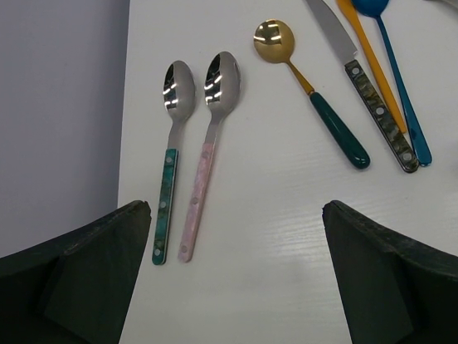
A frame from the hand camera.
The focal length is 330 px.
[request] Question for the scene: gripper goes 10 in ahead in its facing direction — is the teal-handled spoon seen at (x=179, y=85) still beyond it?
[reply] no
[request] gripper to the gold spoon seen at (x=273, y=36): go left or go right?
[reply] Looks like right.
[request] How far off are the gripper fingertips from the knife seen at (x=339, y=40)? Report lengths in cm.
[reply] About 24.0 cm straight-line.
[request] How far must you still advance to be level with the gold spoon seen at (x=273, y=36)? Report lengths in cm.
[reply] Approx. 22.6 cm.
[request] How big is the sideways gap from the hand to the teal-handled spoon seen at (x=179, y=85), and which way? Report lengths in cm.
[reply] 6.4 cm to the left, approximately.
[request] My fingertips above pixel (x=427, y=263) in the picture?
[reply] Yes.
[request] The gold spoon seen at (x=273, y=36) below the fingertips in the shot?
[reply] No.
